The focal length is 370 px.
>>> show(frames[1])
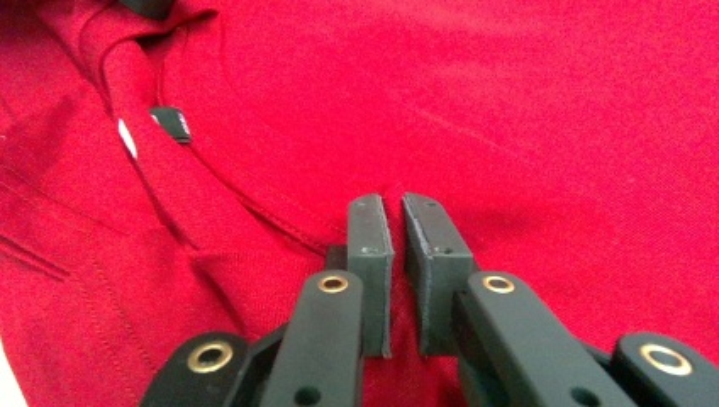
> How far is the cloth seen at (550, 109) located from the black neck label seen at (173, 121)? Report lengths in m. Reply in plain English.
The vector from the cloth seen at (550, 109) to the black neck label seen at (173, 121) has a length of 0.155 meters.
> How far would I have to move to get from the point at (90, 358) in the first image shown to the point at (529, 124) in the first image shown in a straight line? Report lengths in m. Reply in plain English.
distance from the point at (90, 358) in the first image shown to the point at (529, 124) in the first image shown is roughly 0.166 meters
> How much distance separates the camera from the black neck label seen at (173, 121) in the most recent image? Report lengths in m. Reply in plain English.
The black neck label seen at (173, 121) in the most recent image sits 0.139 meters from the camera.
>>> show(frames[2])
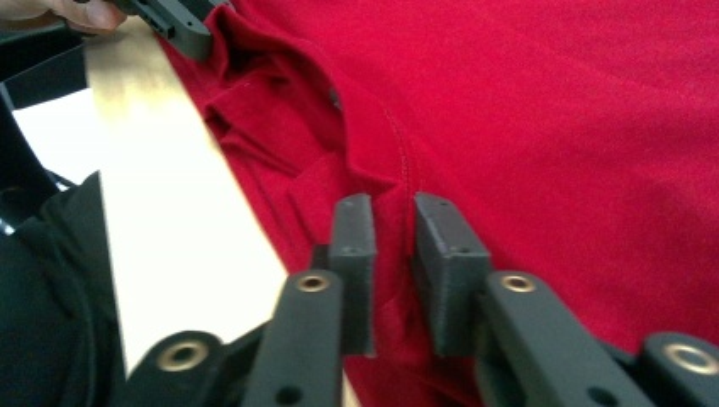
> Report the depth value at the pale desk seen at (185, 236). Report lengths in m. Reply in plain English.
The pale desk seen at (185, 236) appears at a camera distance of 0.159 meters.
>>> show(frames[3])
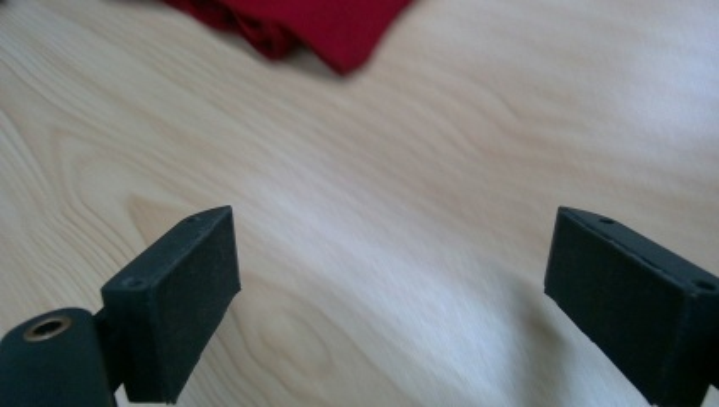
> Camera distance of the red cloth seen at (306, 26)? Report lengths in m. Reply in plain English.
The red cloth seen at (306, 26) is at a depth of 0.181 meters.
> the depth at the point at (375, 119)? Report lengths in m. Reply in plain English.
The point at (375, 119) has a depth from the camera of 0.158 meters.
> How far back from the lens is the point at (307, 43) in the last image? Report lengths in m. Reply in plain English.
In camera coordinates, the point at (307, 43) in the last image has a depth of 0.177 meters.
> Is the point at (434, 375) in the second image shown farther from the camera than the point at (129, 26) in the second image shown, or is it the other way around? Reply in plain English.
Of the point at (434, 375) in the second image shown and the point at (129, 26) in the second image shown, the one sitting further away is the point at (129, 26) in the second image shown.
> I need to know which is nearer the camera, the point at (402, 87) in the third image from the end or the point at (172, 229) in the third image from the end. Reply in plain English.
Between the point at (402, 87) in the third image from the end and the point at (172, 229) in the third image from the end, the one closer to the camera is the point at (172, 229) in the third image from the end.
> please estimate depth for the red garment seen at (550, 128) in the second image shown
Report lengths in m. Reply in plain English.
The scene depth at the red garment seen at (550, 128) in the second image shown is 0.157 meters.
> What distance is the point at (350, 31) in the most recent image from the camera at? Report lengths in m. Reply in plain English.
Relative to the camera, the point at (350, 31) in the most recent image sits at a depth of 0.187 meters.
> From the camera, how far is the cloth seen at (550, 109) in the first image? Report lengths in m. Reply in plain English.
From the lens, the cloth seen at (550, 109) in the first image is about 0.160 meters away.
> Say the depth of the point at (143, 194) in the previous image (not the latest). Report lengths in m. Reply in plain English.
Relative to the camera, the point at (143, 194) in the previous image (not the latest) sits at a depth of 0.178 meters.
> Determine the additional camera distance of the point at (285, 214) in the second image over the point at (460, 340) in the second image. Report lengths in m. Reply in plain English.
From the camera, the point at (285, 214) in the second image is more distant than the point at (460, 340) in the second image by 0.072 meters.
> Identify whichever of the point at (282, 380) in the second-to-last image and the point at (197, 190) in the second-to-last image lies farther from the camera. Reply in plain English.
Between the point at (197, 190) in the second-to-last image and the point at (282, 380) in the second-to-last image, the one that lies farther from the camera is the point at (197, 190) in the second-to-last image.
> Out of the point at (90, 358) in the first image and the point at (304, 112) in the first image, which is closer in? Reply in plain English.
From the camera's viewpoint, the closer of the point at (90, 358) in the first image and the point at (304, 112) in the first image is the point at (90, 358) in the first image.
